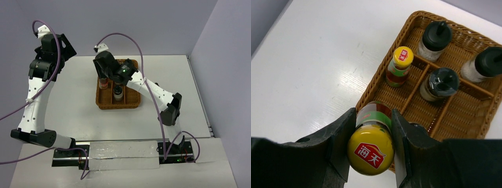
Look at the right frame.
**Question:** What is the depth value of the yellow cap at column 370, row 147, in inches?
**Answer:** 4.1

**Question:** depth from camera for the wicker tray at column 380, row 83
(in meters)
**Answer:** 0.431

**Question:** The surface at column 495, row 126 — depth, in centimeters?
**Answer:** 40.6

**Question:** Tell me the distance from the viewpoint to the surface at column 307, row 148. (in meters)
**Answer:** 0.054

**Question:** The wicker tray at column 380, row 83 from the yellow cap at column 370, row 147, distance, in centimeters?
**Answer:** 33.3

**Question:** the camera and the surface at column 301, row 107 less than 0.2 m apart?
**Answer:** Nope

